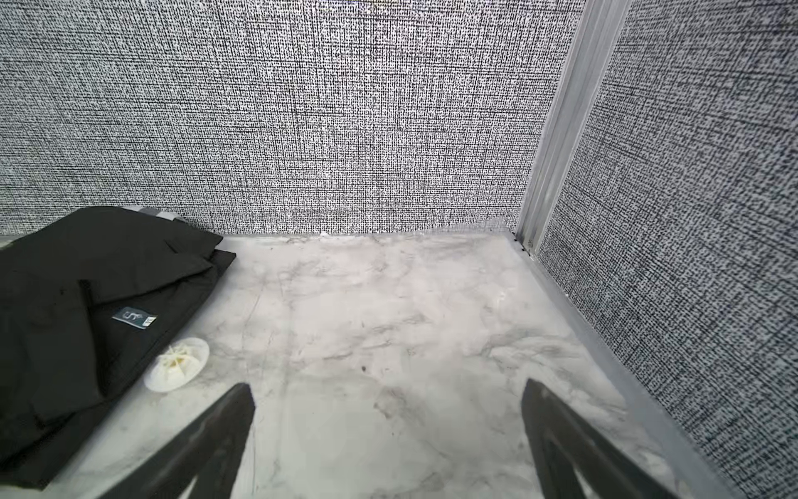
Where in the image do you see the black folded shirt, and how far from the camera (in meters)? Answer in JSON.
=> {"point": [86, 276], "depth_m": 0.31}
